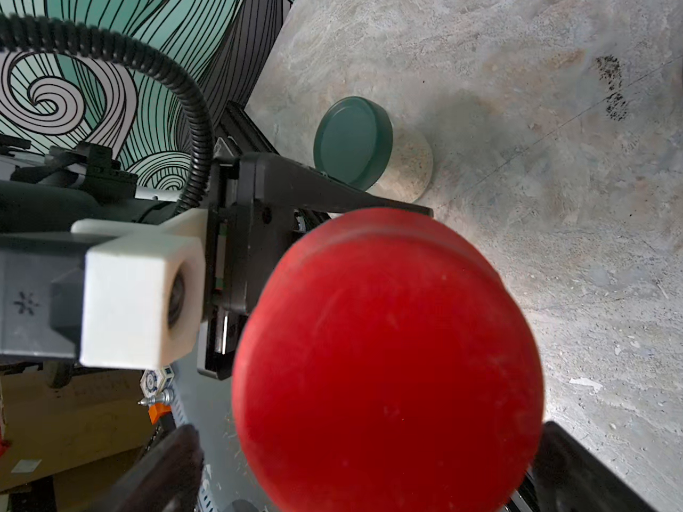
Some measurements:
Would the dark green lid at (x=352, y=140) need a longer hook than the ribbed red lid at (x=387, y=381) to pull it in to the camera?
yes

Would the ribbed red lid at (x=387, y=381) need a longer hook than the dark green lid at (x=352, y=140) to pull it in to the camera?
no

